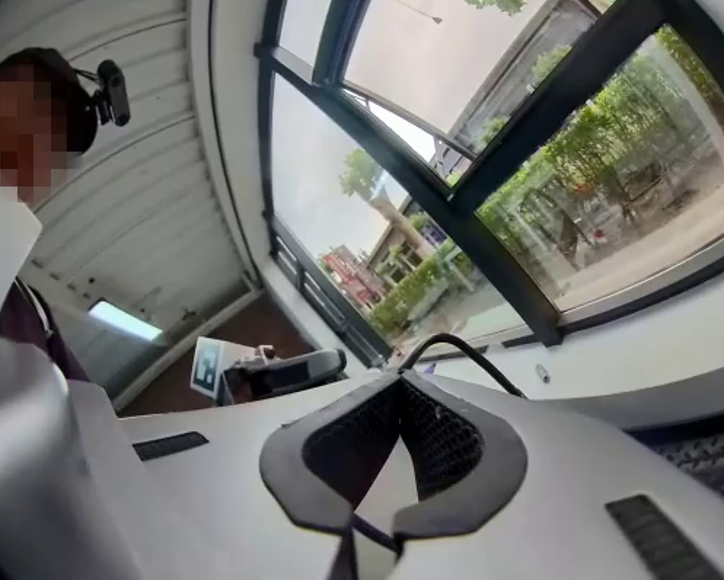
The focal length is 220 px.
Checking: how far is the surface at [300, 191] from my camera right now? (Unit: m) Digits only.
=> 1.65
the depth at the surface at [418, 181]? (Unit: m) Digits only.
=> 0.69
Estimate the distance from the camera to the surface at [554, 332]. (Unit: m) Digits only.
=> 0.63
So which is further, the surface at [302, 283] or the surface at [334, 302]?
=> surface at [302, 283]
